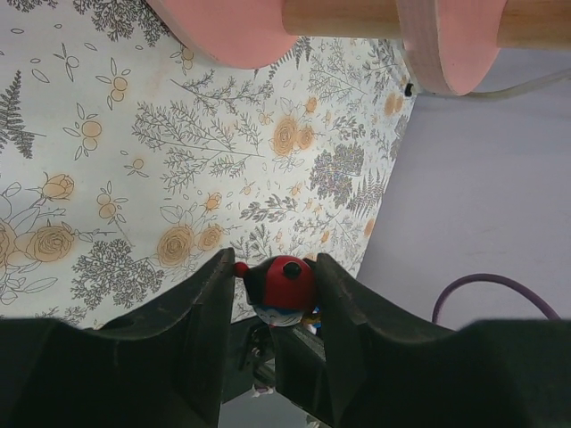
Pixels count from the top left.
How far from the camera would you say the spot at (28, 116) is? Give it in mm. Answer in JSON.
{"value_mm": 202}
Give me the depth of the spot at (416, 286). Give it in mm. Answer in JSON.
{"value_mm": 701}
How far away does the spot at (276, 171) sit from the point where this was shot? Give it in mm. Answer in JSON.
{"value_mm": 403}
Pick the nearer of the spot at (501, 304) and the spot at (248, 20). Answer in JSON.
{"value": "spot at (248, 20)"}
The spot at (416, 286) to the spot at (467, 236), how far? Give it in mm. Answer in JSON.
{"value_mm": 139}
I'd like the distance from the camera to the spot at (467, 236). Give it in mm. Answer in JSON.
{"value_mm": 650}
